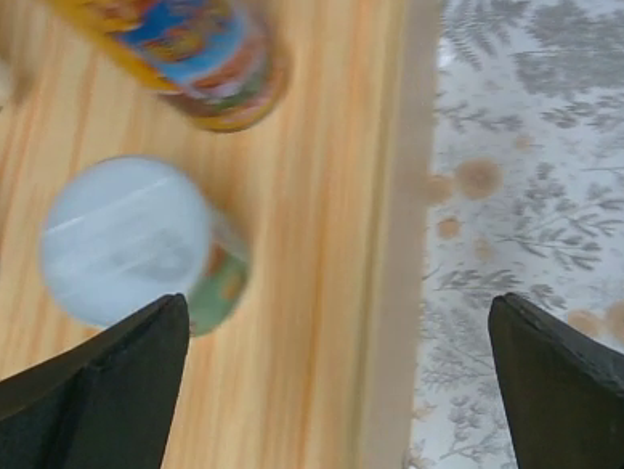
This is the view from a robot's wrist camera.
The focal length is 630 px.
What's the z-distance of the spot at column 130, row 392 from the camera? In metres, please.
0.112 metres.

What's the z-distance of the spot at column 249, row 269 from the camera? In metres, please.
0.289 metres.

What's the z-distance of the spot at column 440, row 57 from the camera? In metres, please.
0.617 metres.

